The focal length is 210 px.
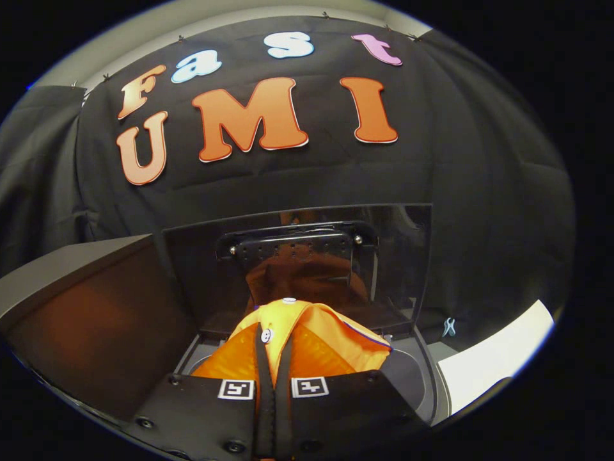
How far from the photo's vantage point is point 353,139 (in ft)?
1.968

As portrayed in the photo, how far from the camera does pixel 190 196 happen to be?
2.080 ft

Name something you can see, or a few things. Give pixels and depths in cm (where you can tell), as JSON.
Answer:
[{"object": "washing machine", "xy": [409, 374]}, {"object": "brown box-like cabinet", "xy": [95, 321]}, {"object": "orange garment", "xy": [316, 346], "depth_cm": 10.0}]

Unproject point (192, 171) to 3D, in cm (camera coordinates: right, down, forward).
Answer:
(-38.9, -23.9, 60.7)

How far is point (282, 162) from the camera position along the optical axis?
61.6cm

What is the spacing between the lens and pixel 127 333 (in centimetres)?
15.9

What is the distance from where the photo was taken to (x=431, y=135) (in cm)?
59.5

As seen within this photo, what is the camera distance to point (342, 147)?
0.608m

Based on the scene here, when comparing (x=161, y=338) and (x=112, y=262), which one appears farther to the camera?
(x=161, y=338)

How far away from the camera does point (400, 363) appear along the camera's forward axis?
23.1 centimetres

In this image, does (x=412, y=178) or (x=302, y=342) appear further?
(x=412, y=178)

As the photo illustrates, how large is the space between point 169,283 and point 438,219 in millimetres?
878

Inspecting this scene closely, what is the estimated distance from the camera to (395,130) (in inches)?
23.27

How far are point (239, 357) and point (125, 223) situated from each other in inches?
38.51

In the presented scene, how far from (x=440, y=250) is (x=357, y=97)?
2.456 feet

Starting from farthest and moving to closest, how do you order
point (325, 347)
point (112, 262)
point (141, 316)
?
point (141, 316) > point (112, 262) > point (325, 347)

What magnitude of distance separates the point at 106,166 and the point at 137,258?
85.1 centimetres

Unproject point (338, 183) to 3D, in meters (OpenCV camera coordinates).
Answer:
(0.105, -0.172, 0.642)
